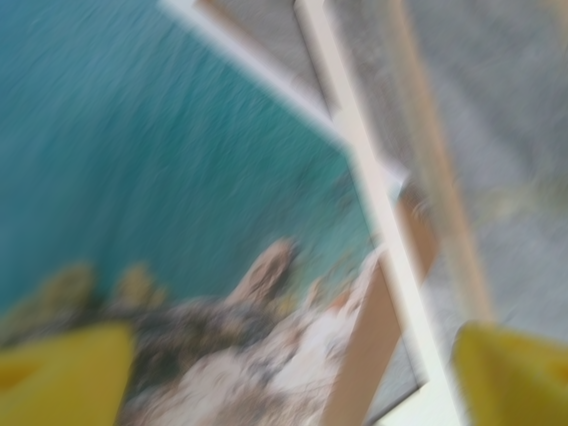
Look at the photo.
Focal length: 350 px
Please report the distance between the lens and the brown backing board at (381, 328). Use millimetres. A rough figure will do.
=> 215 mm
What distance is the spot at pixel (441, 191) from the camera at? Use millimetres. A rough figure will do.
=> 262 mm
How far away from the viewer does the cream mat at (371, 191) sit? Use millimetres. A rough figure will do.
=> 232 mm
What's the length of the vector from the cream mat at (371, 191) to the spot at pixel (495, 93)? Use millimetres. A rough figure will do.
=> 203 mm
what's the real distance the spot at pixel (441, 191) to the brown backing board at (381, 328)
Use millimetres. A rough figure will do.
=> 115 mm
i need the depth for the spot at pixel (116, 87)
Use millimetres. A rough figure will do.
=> 168 mm
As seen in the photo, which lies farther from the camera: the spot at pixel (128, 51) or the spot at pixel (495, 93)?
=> the spot at pixel (495, 93)
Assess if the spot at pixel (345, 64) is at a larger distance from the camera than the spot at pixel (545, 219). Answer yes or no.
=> no
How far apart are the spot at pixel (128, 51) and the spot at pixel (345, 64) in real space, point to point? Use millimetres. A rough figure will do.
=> 141 mm
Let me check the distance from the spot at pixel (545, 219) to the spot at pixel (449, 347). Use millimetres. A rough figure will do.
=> 185 mm
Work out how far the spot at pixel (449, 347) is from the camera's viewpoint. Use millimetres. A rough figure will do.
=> 239 mm
